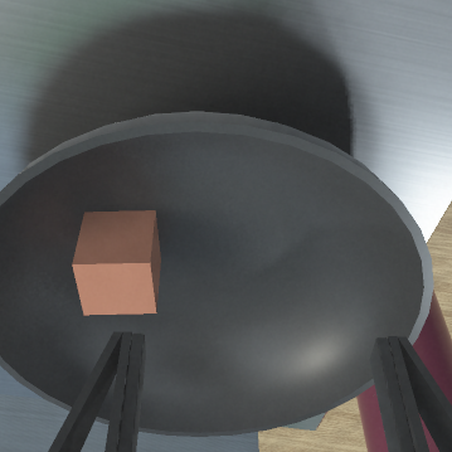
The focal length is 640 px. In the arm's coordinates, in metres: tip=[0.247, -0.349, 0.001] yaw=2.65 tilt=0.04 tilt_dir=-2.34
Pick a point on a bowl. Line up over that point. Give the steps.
Bowl: pixel (233, 271)
Going straight down, the gripper lands at: (243, 125)
Error right in the picture ≈ 0.001 m
Error up in the picture ≈ -0.083 m
Picture right, in the arm's axes = (cos(yaw), sin(yaw)) = (cos(2.65), sin(2.65)) = (-0.882, 0.472)
Picture up, in the arm's axes = (-sin(yaw), cos(yaw)) = (-0.472, -0.882)
Move = error right · picture right + error up · picture up = 0.001 · (-0.882, 0.472) + (-0.083) · (-0.472, -0.882) = (0.038, 0.074) m
Target = tip + move = (0.247, -0.349) + (0.038, 0.074) = (0.285, -0.275) m
Length of the move = √(0.038² + 0.074²) = 0.083 m
Lined up to begin with (within 0.02 m)? 0.083 ≥ 0.02, so no
